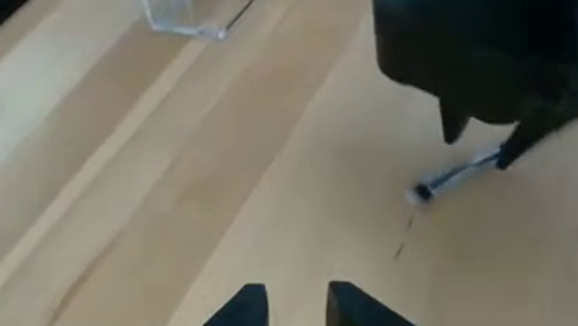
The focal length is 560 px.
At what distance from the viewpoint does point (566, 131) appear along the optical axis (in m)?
0.278

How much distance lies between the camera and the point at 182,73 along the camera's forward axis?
0.331 m

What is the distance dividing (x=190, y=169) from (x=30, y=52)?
0.162 metres

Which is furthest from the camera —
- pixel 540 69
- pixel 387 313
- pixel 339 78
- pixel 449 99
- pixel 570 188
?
pixel 339 78

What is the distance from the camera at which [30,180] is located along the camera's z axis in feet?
0.942

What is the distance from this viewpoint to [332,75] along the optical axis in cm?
31.8

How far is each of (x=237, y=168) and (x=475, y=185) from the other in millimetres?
111

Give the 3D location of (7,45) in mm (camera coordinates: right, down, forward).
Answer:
(-191, -80, 368)

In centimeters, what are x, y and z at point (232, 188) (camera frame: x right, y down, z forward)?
(-2.8, 1.3, 27.2)

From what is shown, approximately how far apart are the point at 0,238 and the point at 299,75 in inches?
7.14

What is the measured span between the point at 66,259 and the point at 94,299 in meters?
0.028

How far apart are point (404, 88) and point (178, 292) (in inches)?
6.27

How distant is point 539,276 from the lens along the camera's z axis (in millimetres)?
231

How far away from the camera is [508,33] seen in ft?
0.470

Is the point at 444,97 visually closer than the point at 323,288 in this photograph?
Yes

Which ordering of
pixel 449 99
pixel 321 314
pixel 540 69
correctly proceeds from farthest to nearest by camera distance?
pixel 321 314 > pixel 449 99 > pixel 540 69

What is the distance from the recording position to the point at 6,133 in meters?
0.313

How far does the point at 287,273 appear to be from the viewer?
24.0 centimetres

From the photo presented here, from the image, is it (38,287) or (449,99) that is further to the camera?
(38,287)

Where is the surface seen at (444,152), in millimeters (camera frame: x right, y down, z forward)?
(73, -4, 275)

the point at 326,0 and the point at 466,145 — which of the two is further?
the point at 326,0

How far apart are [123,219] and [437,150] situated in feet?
0.508

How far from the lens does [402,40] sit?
0.155m
